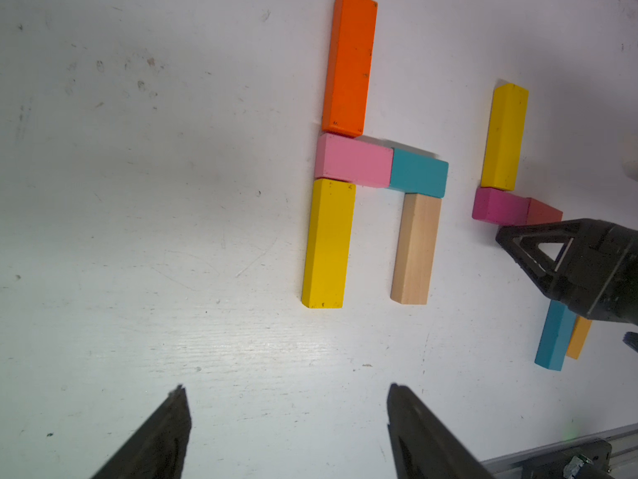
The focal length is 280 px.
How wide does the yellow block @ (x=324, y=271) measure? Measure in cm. Around 3.1 cm.
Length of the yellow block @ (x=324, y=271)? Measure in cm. Around 8.8 cm.
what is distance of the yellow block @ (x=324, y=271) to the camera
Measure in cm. Around 20.7 cm.
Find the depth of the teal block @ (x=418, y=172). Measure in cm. Around 22.7 cm.
